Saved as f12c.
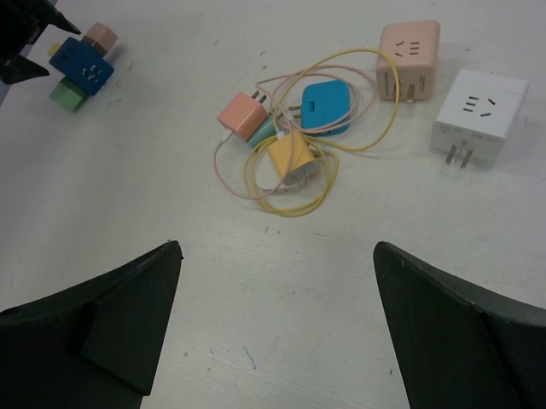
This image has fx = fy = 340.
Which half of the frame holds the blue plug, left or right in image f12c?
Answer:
left
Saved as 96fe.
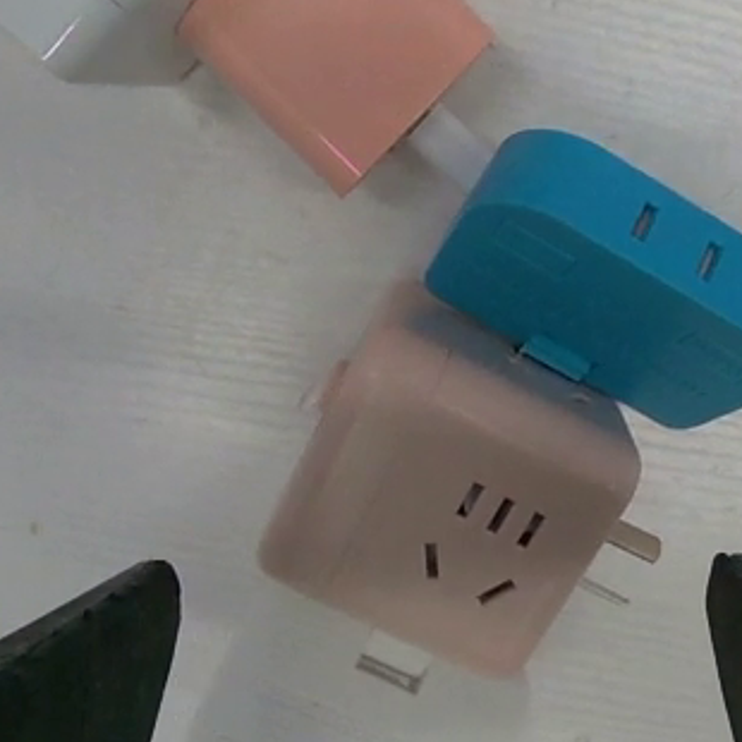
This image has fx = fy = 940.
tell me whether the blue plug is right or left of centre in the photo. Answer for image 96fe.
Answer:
right
